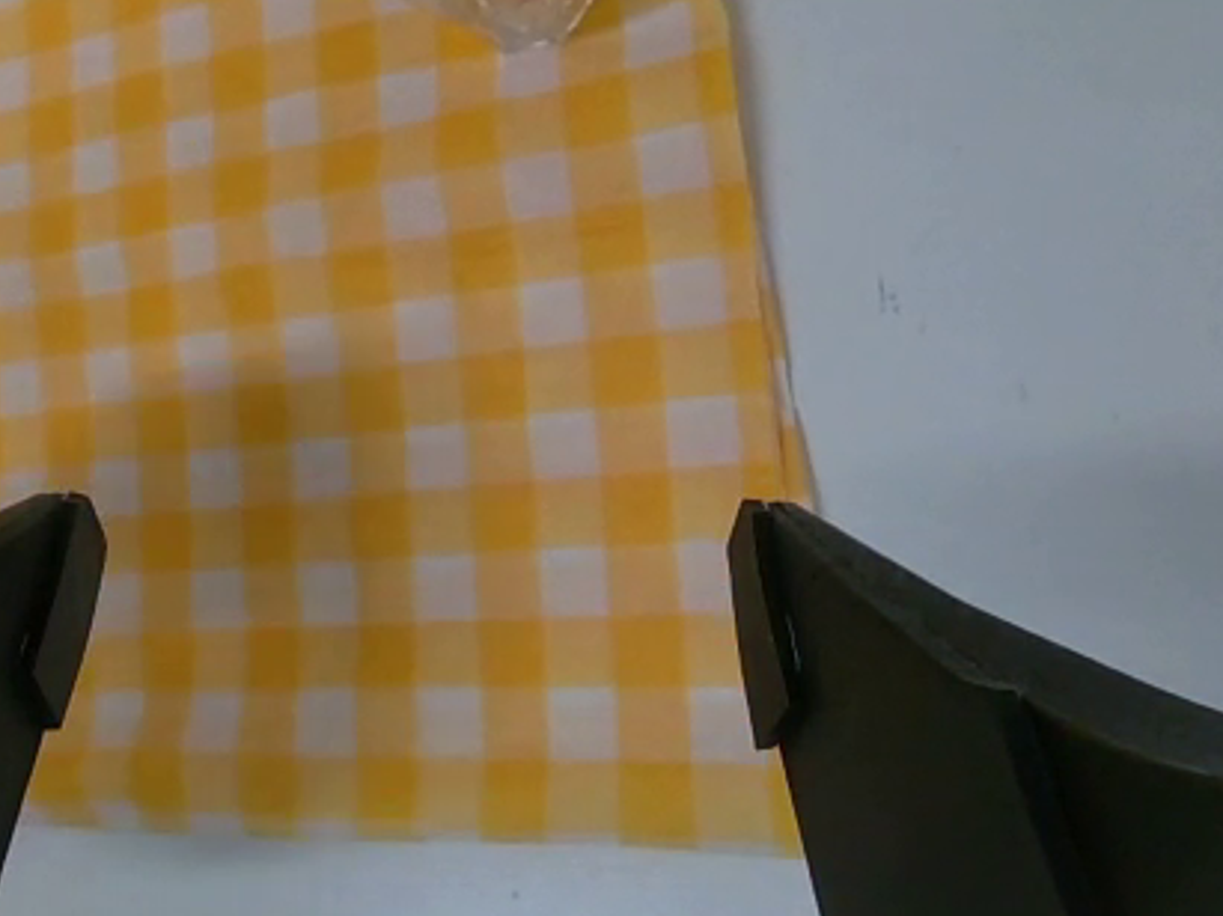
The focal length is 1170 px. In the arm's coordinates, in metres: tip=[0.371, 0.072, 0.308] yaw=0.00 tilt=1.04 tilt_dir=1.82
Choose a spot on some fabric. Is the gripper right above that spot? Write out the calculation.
Fabric: at (66, 176)
Spot straight below the gripper: (771, 519)
Error right in the picture ~ -0.309 m
Error up in the picture ~ 0.156 m
Picture right, in the arm's axes = (cos(yaw), sin(yaw)) = (cos(0.00), sin(0.00)) = (1.000, 0.000)
Picture up, in the arm's axes = (-sin(yaw), cos(yaw)) = (0.000, 1.000)
Move = error right * picture right + error up * picture up = -0.309 * (1.000, 0.000) + 0.156 * (0.000, 1.000) = (-0.309, 0.156) m
Target = tip + move = (0.371, 0.072) + (-0.309, 0.156) = (0.062, 0.228) m
Distance to move = sqrt((-0.309)**2 + 0.156**2) = 0.346 m
Lined up (within 0.02 m)? 0.346 >= 0.02, so no
